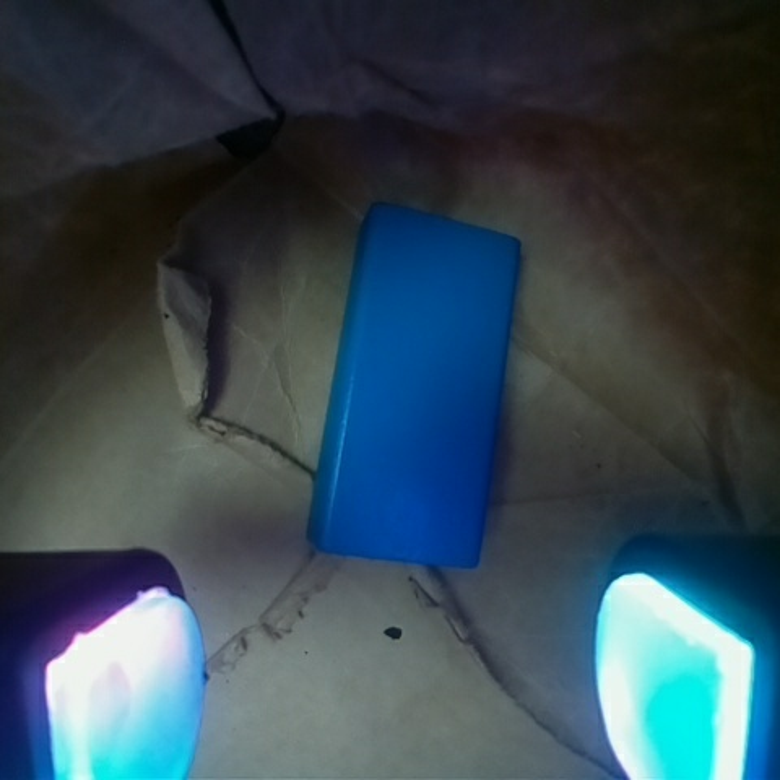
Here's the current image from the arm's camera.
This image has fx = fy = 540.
| the blue block @ (416, 384) major axis length | 6.1 centimetres |
| deeper object, the paper bag @ (663, 195) vs the blue block @ (416, 384) | The paper bag |
| the paper bag @ (663, 195) → the blue block @ (416, 384) length | 7.4 centimetres |
| required jaw opening for the blue block @ (416, 384) | 3.0 centimetres |
